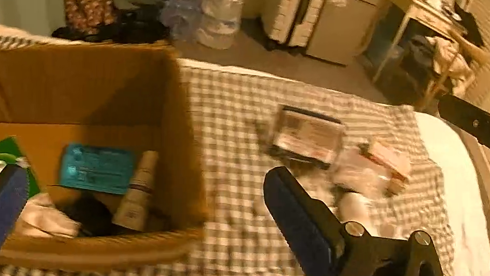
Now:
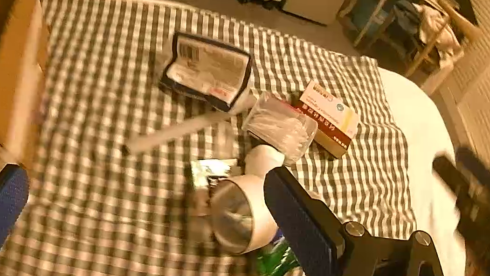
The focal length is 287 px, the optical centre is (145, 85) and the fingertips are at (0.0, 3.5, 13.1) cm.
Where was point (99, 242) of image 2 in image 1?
out of view
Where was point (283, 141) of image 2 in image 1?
[365, 188]
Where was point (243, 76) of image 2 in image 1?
[336, 140]
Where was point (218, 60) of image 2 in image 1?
[318, 128]
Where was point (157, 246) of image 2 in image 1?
out of view
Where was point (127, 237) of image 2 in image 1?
out of view
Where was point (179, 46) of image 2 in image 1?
[287, 119]
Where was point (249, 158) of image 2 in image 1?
[342, 205]
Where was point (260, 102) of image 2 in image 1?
[342, 158]
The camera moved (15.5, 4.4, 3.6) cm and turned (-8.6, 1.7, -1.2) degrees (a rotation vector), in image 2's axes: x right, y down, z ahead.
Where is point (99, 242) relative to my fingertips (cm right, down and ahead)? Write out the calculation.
In image 1: out of view, so can't triangulate
Depth by eye ~ 25.8 cm
Right of the camera ~ -4.7 cm
Down from the camera ~ 15.9 cm
From the fingertips = (right, down, depth) - fingertips = (-4.7, 15.9, 25.8) - (0.0, 3.5, 13.1) = (-4.7, 12.4, 12.7) cm
Between the fingers? no
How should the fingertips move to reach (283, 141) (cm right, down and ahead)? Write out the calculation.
In image 1: (365, 188)
Lens distortion: too large to triangulate
Depth by eye ~ 31.4 cm
Right of the camera ~ 16.7 cm
Down from the camera ~ 6.8 cm
From the fingertips = (right, down, depth) - fingertips = (16.7, 6.8, 31.4) - (0.0, 3.5, 13.1) = (16.7, 3.3, 18.3) cm
Between the fingers? no
